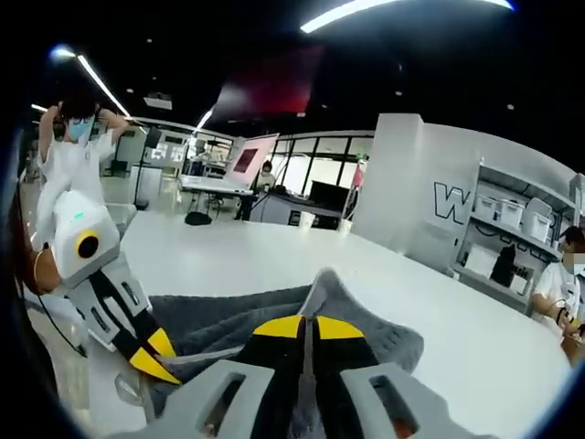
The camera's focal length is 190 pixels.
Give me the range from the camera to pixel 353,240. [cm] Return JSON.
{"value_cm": 100.9}

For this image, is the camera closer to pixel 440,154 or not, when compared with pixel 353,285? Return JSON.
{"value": false}

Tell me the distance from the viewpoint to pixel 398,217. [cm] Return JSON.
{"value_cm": 237.5}

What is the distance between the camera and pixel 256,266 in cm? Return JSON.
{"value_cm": 41.8}

